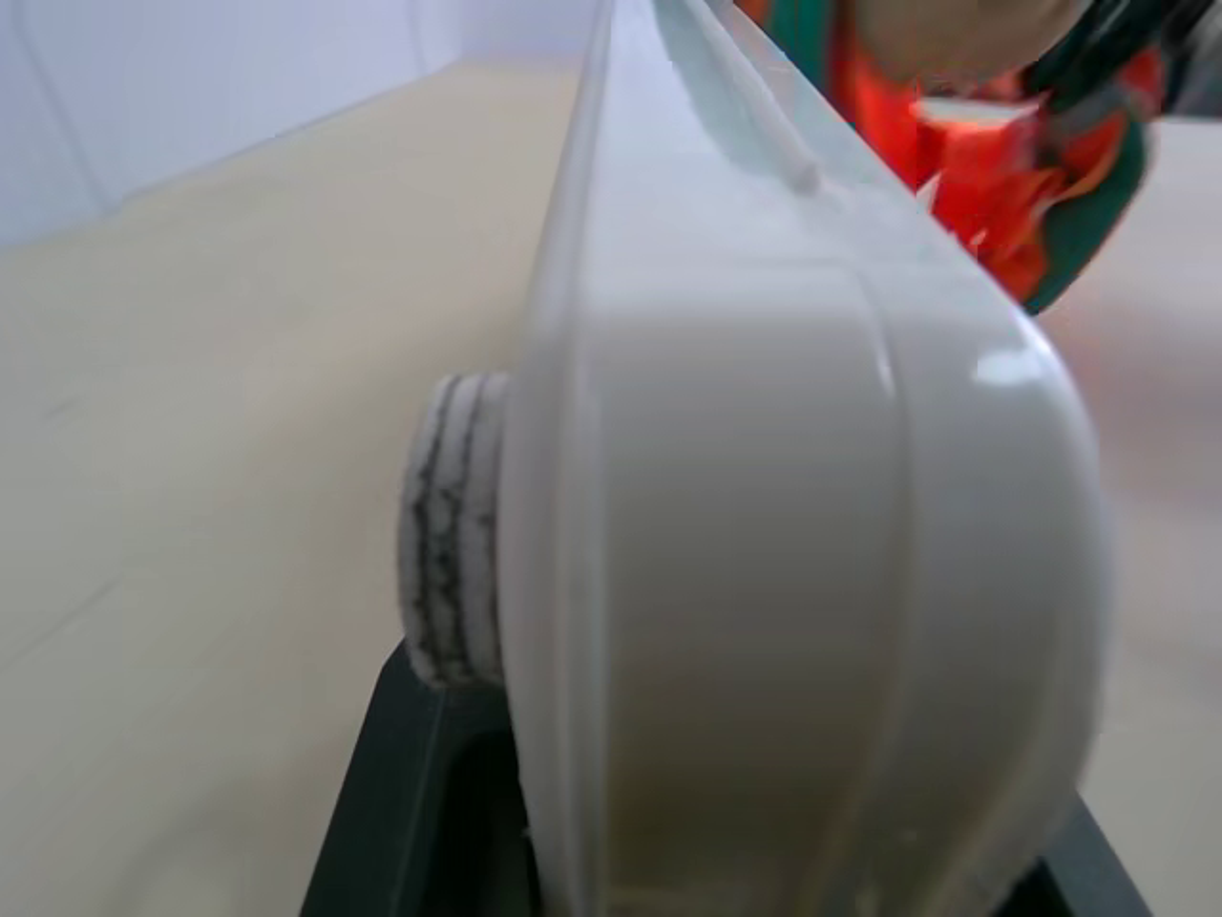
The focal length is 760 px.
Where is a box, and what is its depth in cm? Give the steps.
Location: (802, 495)
Edge pixels: (501, 458), (1096, 458)
Size in the image = 1096 - 501 = 595 px
Actual size ≈ 4.7 cm
Distance from the camera = focal length × actual size / size in the image = 760 × 4.7 / 595 = 6.0 cm
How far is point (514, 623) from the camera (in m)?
0.061
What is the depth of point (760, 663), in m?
0.058
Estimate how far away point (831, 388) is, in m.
0.055
